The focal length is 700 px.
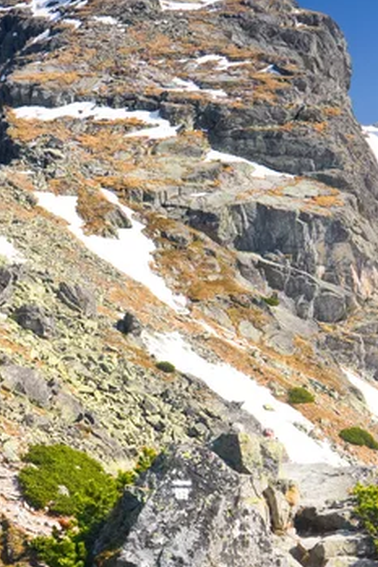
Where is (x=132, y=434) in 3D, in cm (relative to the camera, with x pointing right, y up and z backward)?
(-221, -591, -2702)

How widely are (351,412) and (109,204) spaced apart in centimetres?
2961

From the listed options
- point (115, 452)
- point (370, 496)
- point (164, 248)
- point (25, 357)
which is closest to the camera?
point (370, 496)

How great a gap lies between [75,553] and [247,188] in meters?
63.8

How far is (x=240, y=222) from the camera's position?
69.4 metres

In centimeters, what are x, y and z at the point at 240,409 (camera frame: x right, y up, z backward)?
(277, -672, -3742)

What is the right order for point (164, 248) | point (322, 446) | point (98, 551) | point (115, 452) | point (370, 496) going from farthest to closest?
point (164, 248) > point (322, 446) > point (115, 452) > point (370, 496) > point (98, 551)

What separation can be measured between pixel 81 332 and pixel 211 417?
347 inches

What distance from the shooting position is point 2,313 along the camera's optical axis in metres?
34.2

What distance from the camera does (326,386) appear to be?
50794mm

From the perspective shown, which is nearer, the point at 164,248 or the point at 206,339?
the point at 206,339

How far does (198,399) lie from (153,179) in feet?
138

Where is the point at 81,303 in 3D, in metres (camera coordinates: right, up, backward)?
(-6.31, -1.19, -41.17)

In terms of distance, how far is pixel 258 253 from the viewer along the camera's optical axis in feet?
227

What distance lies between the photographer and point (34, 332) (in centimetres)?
3407

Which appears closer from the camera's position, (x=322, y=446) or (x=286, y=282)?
(x=322, y=446)

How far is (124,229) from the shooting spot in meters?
63.5

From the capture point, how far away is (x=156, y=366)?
3807 centimetres

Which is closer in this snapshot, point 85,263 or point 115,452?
point 115,452

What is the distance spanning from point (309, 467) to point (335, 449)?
50.0ft

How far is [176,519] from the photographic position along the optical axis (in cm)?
1261

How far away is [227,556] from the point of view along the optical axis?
12747mm

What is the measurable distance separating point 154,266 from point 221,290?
588 cm
